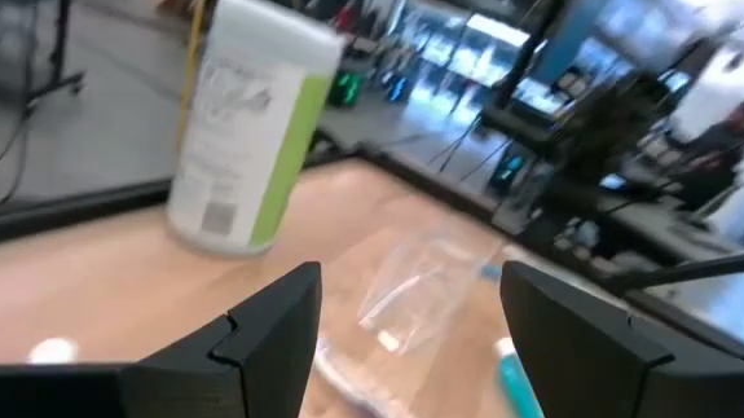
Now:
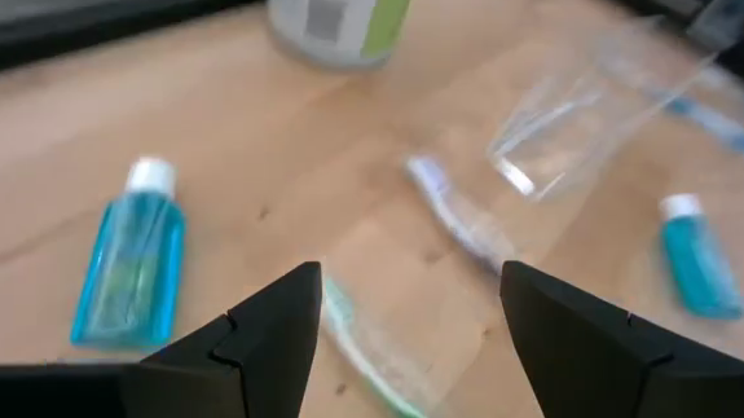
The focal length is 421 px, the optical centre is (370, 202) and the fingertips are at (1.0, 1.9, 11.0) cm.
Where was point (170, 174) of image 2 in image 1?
[78, 347]
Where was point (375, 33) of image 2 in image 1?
[261, 227]
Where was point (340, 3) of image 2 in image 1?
[233, 204]
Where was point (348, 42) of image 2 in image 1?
[238, 235]
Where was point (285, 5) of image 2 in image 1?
[183, 206]
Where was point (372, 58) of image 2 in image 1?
[258, 248]
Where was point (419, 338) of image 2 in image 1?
out of view
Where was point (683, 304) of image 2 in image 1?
out of view
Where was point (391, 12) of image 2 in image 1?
[273, 212]
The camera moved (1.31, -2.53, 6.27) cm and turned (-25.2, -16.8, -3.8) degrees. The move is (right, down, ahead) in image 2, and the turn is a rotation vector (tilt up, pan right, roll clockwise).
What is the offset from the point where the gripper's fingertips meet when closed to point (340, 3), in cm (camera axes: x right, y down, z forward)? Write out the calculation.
In image 1: (233, 204)
Lens distortion: small
Without the rotation = (233, 204) rotated by (25.2, 16.8, 3.8) degrees = (362, 4)
Disparity in x = 362 - 340 = 22 px
Pixels from centre = 362 - 370 = -8 px
Depth = (focal length * move right - pixels from centre * move ahead) / disparity = (421 * 1.31 - (-8) * 6.27) / 22 = (551.51 - (-50.16)) / 22 = 601.67 / 22 = 27.3 cm
Right of the camera ≈ -2.0 cm
Down from the camera ≈ -13.1 cm
From the fingertips = (right, down, depth) - fingertips = (-2.0, -13.1, 27.3) - (1.0, 1.9, 11.0) = (-3.0, -15.0, 16.3) cm
Between the fingers? no
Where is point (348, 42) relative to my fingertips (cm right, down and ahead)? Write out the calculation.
In image 1: (238, 235)
Lens distortion: small
Without the rotation = (238, 235) rotated by (25.2, 16.8, 3.8) degrees = (367, 39)
Disparity in x = 367 - 348 = 19 px
Pixels from centre = 367 - 370 = -3 px
Depth = (focal length * move right - pixels from centre * move ahead) / disparity = (421 * 1.31 - (-3) * 6.27) / 19 = (551.51 - (-18.81)) / 19 = 570.32 / 19 = 30.0 cm
Right of the camera = (x - centre x) * depth / focal length = (348 - 370) * 30.0 / 421 = -1.6 cm
Down from the camera = (y - centre y) * depth / focal length = (42 - 202) * 30.0 / 421 = -11.4 cm
From the fingertips = (right, down, depth) - fingertips = (-1.6, -11.4, 30.0) - (1.0, 1.9, 11.0) = (-2.6, -13.3, 19.0) cm
Between the fingers? no
